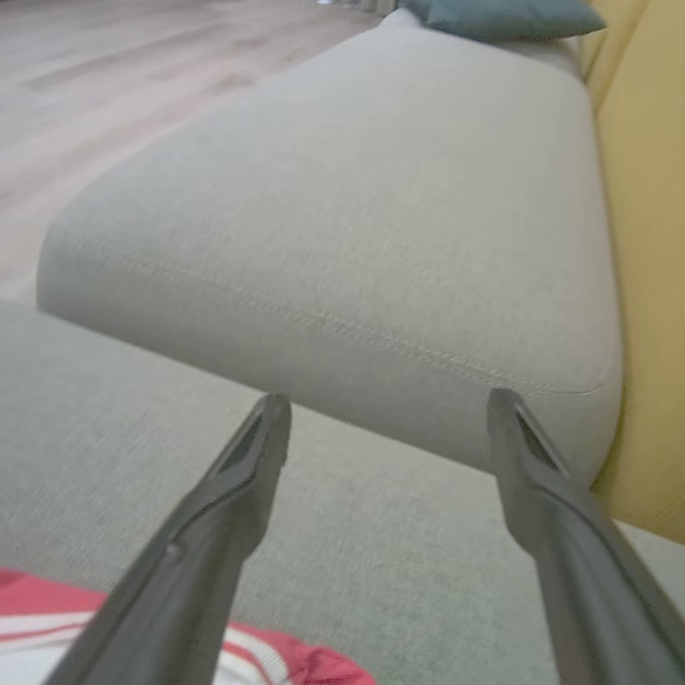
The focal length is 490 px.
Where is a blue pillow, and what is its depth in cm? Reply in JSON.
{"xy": [487, 5], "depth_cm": 115.4}
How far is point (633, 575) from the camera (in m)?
0.064
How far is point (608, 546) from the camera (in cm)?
6.9
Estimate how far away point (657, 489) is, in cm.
38.4
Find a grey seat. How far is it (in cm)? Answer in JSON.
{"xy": [28, 429], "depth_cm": 23.6}
